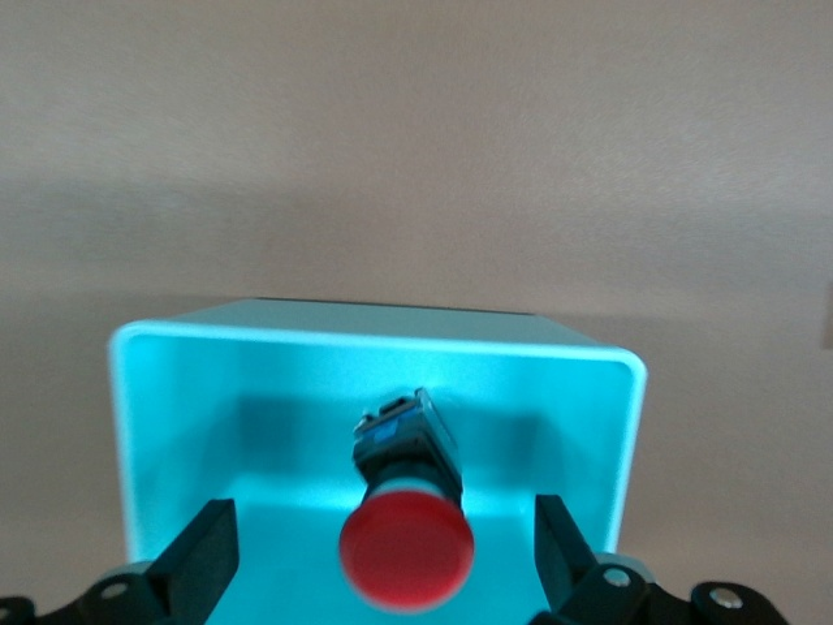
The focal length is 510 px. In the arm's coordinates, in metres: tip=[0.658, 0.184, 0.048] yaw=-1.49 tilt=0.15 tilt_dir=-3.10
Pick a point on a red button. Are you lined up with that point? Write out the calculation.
Red button: pixel (406, 546)
Where the gripper would land: (388, 508)
Offset right in the image: about 0.007 m
Offset up in the image: about 0.008 m, ignoring height (the point only appears below the landing spot because of the viewpoint)
Image right, in the arm's axes = (cos(yaw), sin(yaw)) = (cos(-1.49), sin(-1.49)) = (0.081, -0.997)
Image up, in the arm's axes = (-sin(yaw), cos(yaw)) = (0.997, 0.081)
Move = offset right * image right + offset up * image up = 0.007 * (0.081, -0.997) + 0.008 * (0.997, 0.081) = (0.009, -0.006) m
New position = tip + move = (0.658, 0.184) + (0.009, -0.006) = (0.667, 0.178) m
Length of the move = sqrt(0.009^2 + (-0.006)^2) = 0.011 m
Lined up (within 0.02 m)? 0.011 < 0.02, so yes
